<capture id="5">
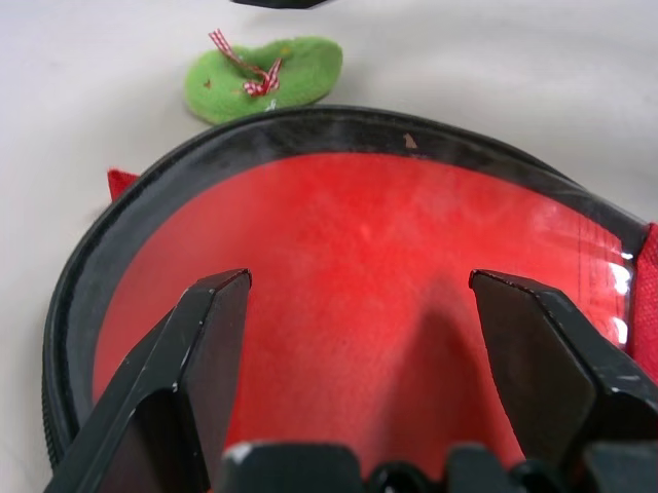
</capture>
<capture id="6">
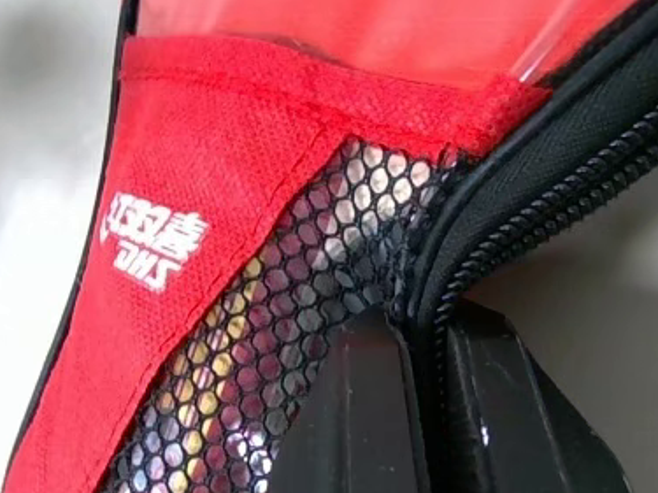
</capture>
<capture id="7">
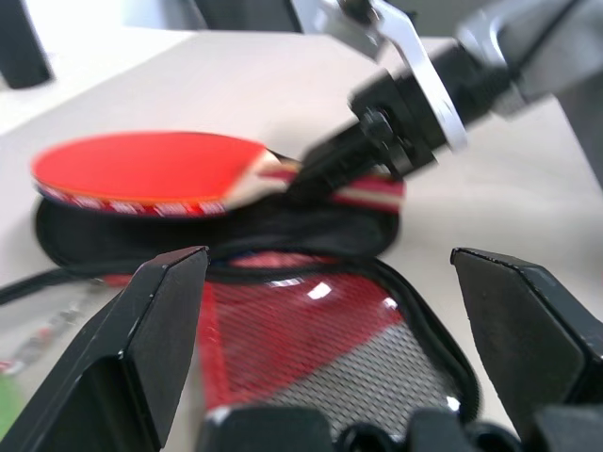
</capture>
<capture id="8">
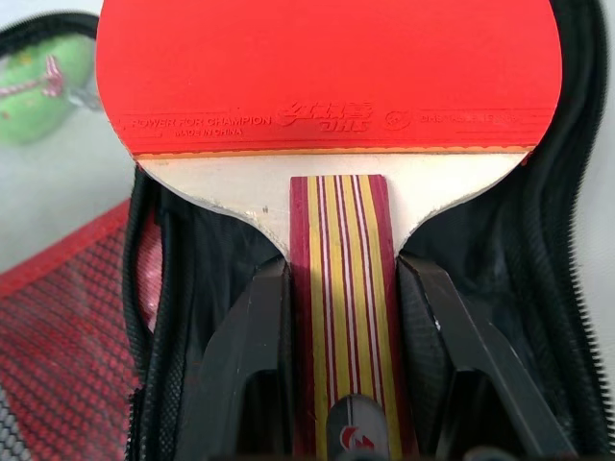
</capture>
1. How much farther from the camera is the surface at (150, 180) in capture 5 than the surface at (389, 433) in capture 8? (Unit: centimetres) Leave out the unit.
6.3
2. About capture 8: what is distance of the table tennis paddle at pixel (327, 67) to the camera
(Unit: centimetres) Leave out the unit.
10.7
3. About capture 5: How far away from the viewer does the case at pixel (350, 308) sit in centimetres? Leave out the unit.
11.5
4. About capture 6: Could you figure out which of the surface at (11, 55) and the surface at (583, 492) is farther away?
surface at (11, 55)
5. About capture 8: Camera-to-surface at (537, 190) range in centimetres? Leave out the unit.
12.6
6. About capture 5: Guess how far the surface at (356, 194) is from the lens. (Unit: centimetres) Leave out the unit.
14.5
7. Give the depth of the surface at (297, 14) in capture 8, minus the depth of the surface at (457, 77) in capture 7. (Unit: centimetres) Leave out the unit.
-8.5
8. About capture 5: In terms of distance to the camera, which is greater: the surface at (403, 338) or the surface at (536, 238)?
surface at (536, 238)
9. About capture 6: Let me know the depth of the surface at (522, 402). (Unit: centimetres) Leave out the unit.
6.9
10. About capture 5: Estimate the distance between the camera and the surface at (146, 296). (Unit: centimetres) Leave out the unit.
11.4
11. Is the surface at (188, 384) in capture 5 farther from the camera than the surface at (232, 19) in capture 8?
No.
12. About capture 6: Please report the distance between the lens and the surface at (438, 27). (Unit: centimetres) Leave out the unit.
10.4
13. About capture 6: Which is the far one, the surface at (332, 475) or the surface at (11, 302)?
surface at (11, 302)
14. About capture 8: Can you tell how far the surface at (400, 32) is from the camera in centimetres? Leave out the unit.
10.9
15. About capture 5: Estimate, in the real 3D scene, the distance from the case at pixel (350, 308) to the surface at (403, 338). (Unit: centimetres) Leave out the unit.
1.7
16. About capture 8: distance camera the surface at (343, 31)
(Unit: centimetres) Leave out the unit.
10.8
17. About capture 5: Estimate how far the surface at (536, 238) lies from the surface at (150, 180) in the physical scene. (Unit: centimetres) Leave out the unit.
12.9
